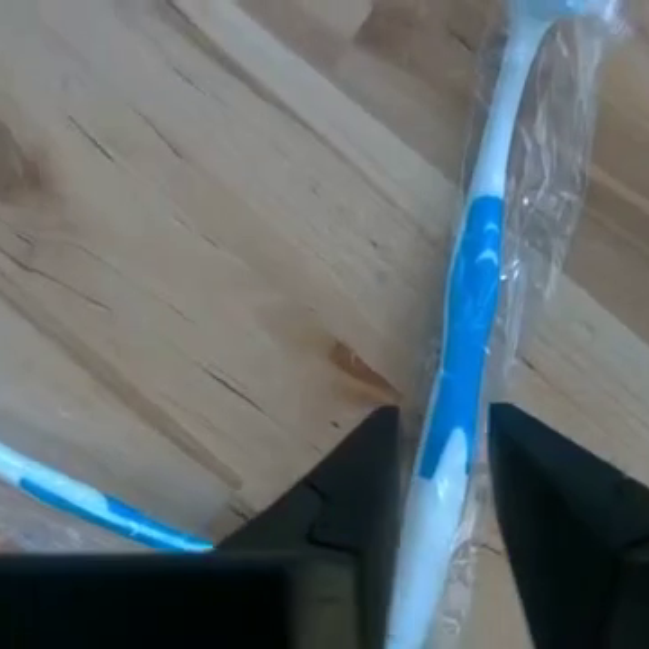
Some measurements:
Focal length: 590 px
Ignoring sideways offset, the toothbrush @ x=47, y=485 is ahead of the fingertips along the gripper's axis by 3.3cm.
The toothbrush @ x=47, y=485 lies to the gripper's left.
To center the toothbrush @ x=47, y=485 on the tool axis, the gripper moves 10.3cm left and 3.8cm down.
